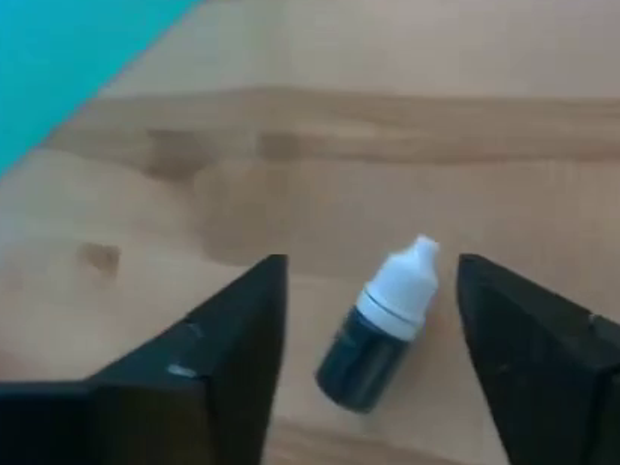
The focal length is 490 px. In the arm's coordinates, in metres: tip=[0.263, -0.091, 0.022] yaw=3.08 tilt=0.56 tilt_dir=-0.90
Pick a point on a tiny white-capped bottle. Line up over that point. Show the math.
Tiny white-capped bottle: pixel (384, 322)
Going straight down, the gripper lands at: (403, 275)
Error right in the image ≈ -0.004 m
Error up in the image ≈ -0.012 m
Image right, in the arm's axes = (cos(yaw), sin(yaw)) = (cos(3.08), sin(3.08)) = (-0.998, 0.062)
Image up, in the arm's axes = (-sin(yaw), cos(yaw)) = (-0.062, -0.998)
Move = error right × image right + error up × image up = -0.004 × (-0.998, 0.062) + (-0.012) × (-0.062, -0.998) = (0.005, 0.012) m
Target = tip + move = (0.263, -0.091) + (0.005, 0.012) = (0.268, -0.079) m
Distance to move = √(0.005² + 0.012²) = 0.013 m
Lined up before moving (within 0.02 m)? 0.013 < 0.02, so yes
